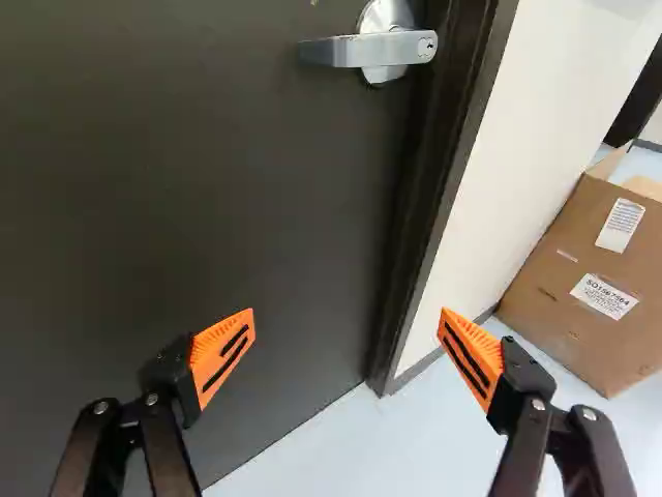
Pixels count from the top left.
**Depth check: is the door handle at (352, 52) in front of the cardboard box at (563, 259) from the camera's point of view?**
yep

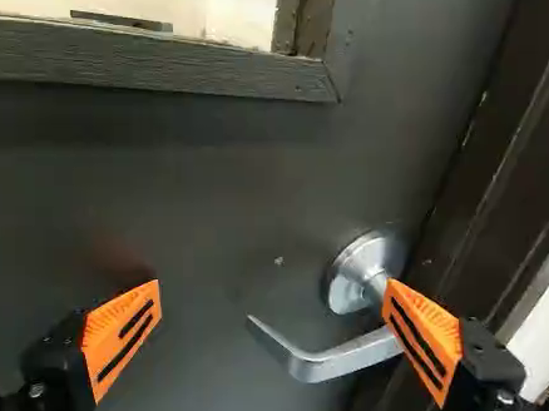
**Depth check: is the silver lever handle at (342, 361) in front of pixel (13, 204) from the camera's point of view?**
nope

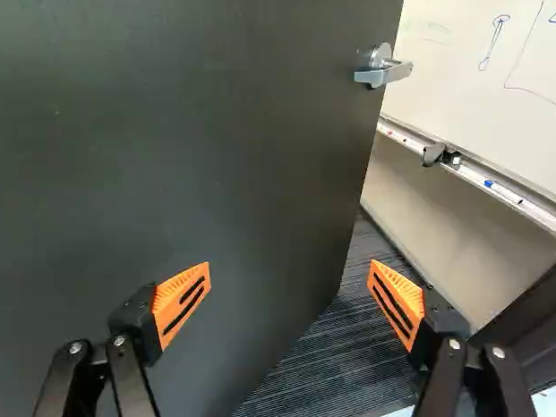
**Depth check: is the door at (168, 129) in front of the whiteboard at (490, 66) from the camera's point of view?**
yep

